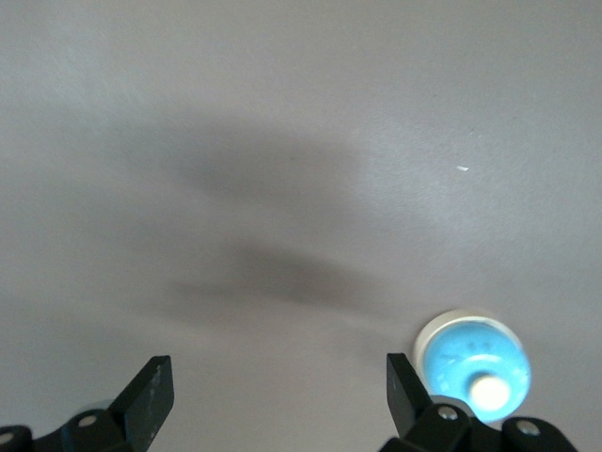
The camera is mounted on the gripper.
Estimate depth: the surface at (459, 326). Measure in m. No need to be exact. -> 0.22 meters.
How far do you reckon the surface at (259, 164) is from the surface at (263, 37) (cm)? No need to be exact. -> 8 centimeters.
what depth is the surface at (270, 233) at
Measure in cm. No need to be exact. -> 24 centimeters.
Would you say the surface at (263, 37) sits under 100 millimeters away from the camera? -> Nope.
